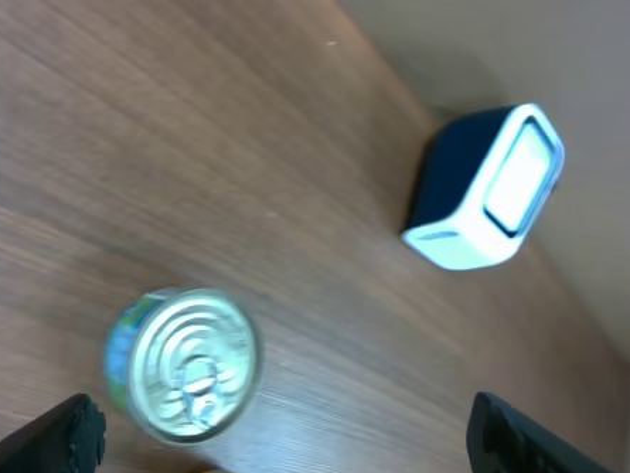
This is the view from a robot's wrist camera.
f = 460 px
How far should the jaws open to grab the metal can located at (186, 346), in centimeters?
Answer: 7.7
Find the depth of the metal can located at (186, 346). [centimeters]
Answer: 21.9
